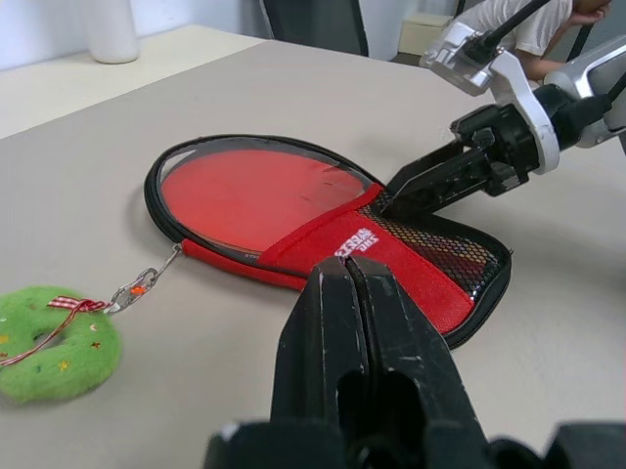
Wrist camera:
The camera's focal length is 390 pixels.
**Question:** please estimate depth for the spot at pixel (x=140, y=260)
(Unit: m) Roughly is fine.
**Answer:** around 0.26 m

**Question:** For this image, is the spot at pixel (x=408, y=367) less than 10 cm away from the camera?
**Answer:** yes

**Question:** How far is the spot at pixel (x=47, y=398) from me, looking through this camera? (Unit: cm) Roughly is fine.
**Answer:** around 18 cm

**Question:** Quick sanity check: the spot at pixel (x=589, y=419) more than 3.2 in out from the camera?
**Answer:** yes

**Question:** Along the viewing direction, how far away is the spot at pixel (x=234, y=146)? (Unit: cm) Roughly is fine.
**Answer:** around 38 cm

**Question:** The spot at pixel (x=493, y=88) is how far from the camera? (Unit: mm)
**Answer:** around 260 mm

